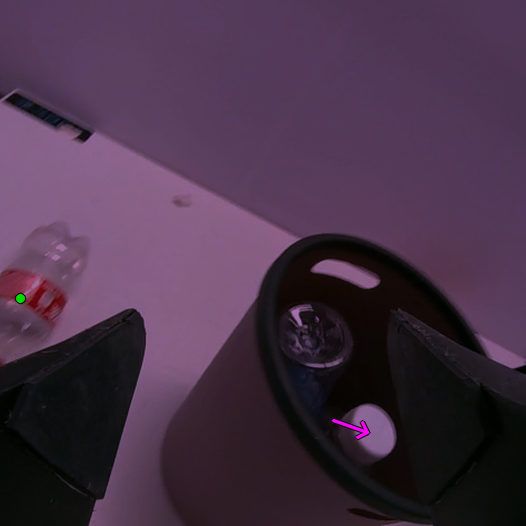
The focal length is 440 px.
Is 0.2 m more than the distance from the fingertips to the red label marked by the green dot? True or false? False.
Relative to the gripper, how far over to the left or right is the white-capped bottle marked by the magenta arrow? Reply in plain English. That's 0.057 m right.
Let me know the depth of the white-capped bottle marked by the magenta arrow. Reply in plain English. 0.255 m from the camera.
